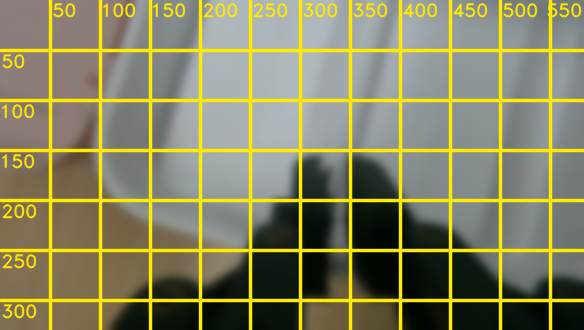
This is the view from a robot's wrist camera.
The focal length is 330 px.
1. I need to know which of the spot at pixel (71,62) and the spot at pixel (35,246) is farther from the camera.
That's the spot at pixel (35,246).
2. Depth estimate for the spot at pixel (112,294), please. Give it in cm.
About 23.6cm from the camera.
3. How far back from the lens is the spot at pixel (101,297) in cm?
The camera is 23.7cm from the spot at pixel (101,297).
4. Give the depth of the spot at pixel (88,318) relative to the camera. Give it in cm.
About 23.7cm.
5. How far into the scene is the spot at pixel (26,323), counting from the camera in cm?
The depth is 24.0cm.
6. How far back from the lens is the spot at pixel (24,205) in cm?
It's about 24.5cm away.
